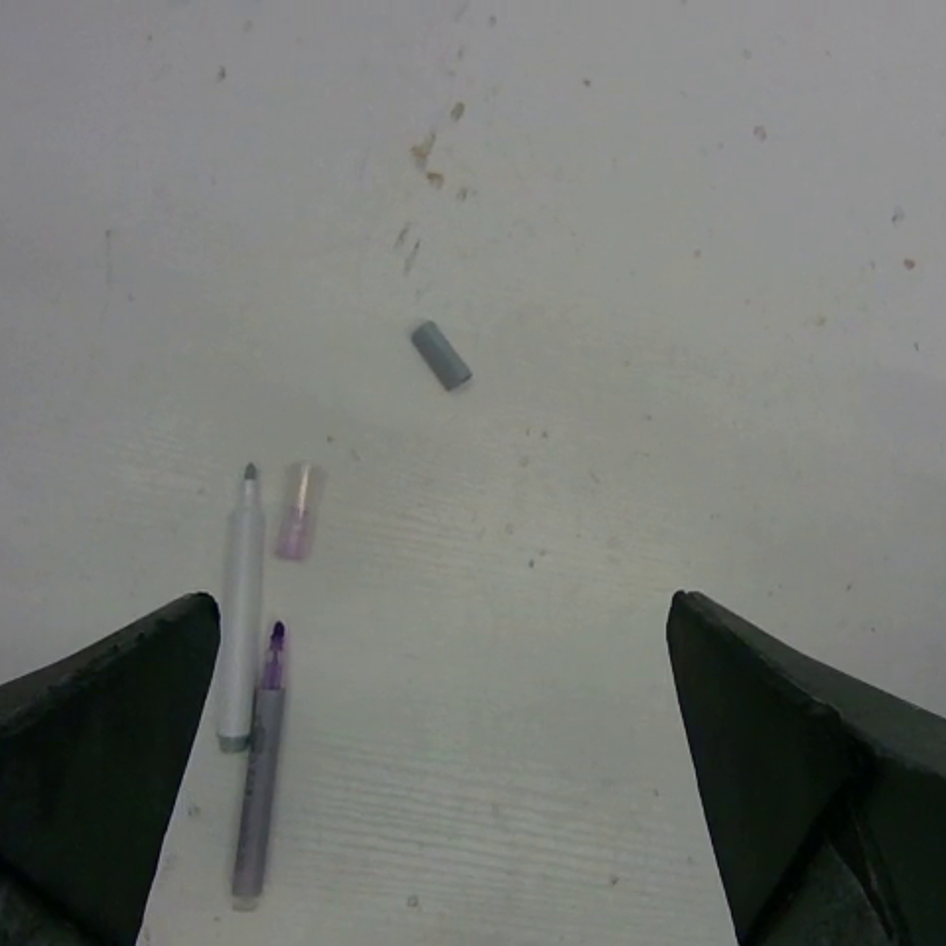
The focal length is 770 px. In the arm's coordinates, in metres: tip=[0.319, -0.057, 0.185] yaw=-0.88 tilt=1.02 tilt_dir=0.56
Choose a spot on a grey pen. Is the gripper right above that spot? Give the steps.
Grey pen: at (259, 769)
Spot straight below the gripper: (378, 605)
Offset right in the picture ≈ -0.044 m
Offset up in the picture ≈ -0.062 m
Picture right, in the arm's axes = (cos(yaw), sin(yaw)) = (cos(-0.88), sin(-0.88)) = (0.637, -0.771)
Picture up, in the arm's axes = (-sin(yaw), cos(yaw)) = (0.771, 0.637)
Move = offset right · picture right + offset up · picture up = -0.044 · (0.637, -0.771) + (-0.062) · (0.771, 0.637) = (-0.076, -0.006) m
Goal = tip + move = (0.319, -0.057) + (-0.076, -0.006) = (0.243, -0.063) m
Distance to move = √((-0.076)² + (-0.006)²) = 0.076 m
Lined up (within 0.02 m)? 0.076 ≥ 0.02, so no
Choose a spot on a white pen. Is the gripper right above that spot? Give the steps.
White pen: at (243, 604)
Spot straight below the gripper: (378, 605)
Offset right in the picture ≈ -0.053 m
Offset up in the picture ≈ 0.001 m
Picture right, in the arm's axes = (cos(yaw), sin(yaw)) = (cos(-0.88), sin(-0.88)) = (0.637, -0.771)
Picture up, in the arm's axes = (-sin(yaw), cos(yaw)) = (0.771, 0.637)
Move = offset right · picture right + offset up · picture up = -0.053 · (0.637, -0.771) + 0.001 · (0.771, 0.637) = (-0.033, 0.041) m
Goal = tip + move = (0.319, -0.057) + (-0.033, 0.041) = (0.286, -0.016) m
Distance to move = √((-0.033)² + 0.041²) = 0.053 m
Lined up (within 0.02 m)? 0.053 ≥ 0.02, so no
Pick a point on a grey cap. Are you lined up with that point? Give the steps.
Grey cap: at (440, 357)
Spot straight below the gripper: (378, 605)
Offset right in the picture ≈ 0.023 m
Offset up in the picture ≈ 0.107 m
Picture right, in the arm's axes = (cos(yaw), sin(yaw)) = (cos(-0.88), sin(-0.88)) = (0.637, -0.771)
Picture up, in the arm's axes = (-sin(yaw), cos(yaw)) = (0.771, 0.637)
Move = offset right · picture right + offset up · picture up = 0.023 · (0.637, -0.771) + 0.107 · (0.771, 0.637) = (0.097, 0.050) m
Goal = tip + move = (0.319, -0.057) + (0.097, 0.050) = (0.416, -0.007) m
Distance to move = √(0.097² + 0.050²) = 0.109 m
Lined up (within 0.02 m)? 0.109 ≥ 0.02, so no
